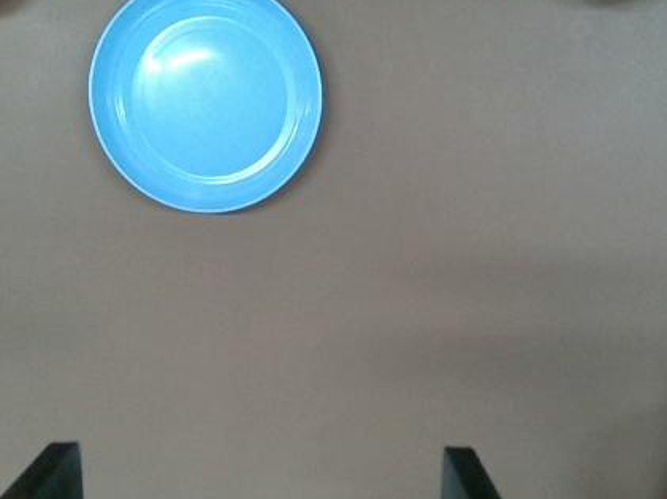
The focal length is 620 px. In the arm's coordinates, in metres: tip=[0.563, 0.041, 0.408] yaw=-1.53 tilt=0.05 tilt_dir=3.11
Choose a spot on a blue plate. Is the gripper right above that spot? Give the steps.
Blue plate: at (203, 76)
Going straight down, the gripper lands at: (293, 230)
Offset right in the picture ~ -0.076 m
Offset up in the picture ~ 0.137 m
Picture right, in the arm's axes = (cos(yaw), sin(yaw)) = (cos(-1.53), sin(-1.53)) = (0.041, -0.999)
Picture up, in the arm's axes = (-sin(yaw), cos(yaw)) = (0.999, 0.041)
Move = offset right * picture right + offset up * picture up = -0.076 * (0.041, -0.999) + 0.137 * (0.999, 0.041) = (0.134, 0.082) m
Goal = tip + move = (0.563, 0.041) + (0.134, 0.082) = (0.697, 0.123) m
Distance to move = sqrt(0.134**2 + 0.082**2) = 0.157 m
Lined up (within 0.02 m)? 0.157 >= 0.02, so no
